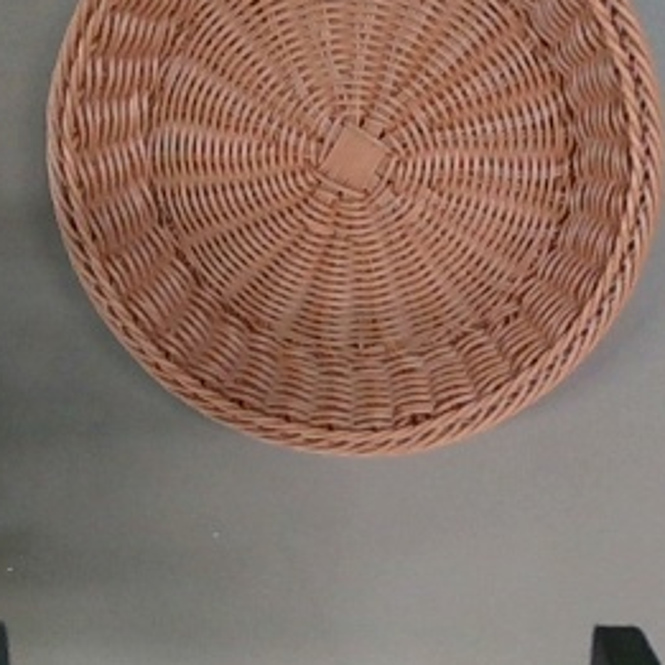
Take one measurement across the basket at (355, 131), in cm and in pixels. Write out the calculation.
Physical size: about 29.1 cm
Edge pixels: (49, 143), (661, 143)
Size in pixels = 661 - 49 = 612 px
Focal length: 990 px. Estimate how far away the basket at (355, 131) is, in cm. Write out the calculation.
Depth = focal length * physical size / size in pixels = 990 * 29.1 / 612 = 47.1 cm
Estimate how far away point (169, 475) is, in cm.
58.8
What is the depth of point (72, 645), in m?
0.63
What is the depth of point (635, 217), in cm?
46.2
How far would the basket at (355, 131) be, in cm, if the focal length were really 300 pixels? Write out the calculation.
Depth = focal length * physical size / size in pixels = 300 * 29.1 / 612 = 14.3 cm
